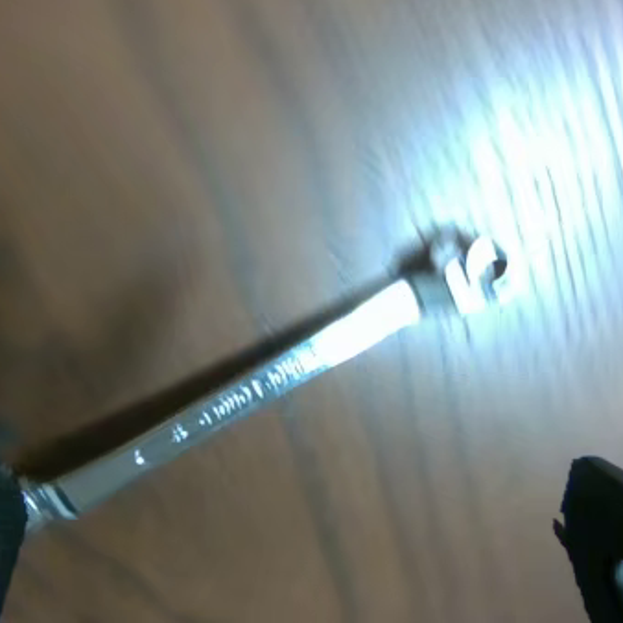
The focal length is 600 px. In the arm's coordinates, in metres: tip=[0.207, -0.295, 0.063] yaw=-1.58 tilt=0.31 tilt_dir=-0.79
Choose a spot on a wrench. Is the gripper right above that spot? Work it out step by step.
Wrench: pixel (277, 369)
Where the gripper would land: (228, 358)
Error right in the picture ≈ 0.012 m
Error up in the picture ≈ -0.002 m
Picture right, in the arm's axes = (cos(yaw), sin(yaw)) = (cos(-1.58), sin(-1.58)) = (-0.009, -1.000)
Picture up, in the arm's axes = (-sin(yaw), cos(yaw)) = (1.000, -0.009)
Move = error right × picture right + error up × picture up = 0.012 × (-0.009, -1.000) + (-0.002) × (1.000, -0.009) = (-0.002, -0.012) m
New position = tip + move = (0.207, -0.295) + (-0.002, -0.012) = (0.205, -0.307) m
Length of the move = √((-0.002)² + (-0.012)²) = 0.012 m
Lined up (within 0.02 m)? 0.012 < 0.02, so yes
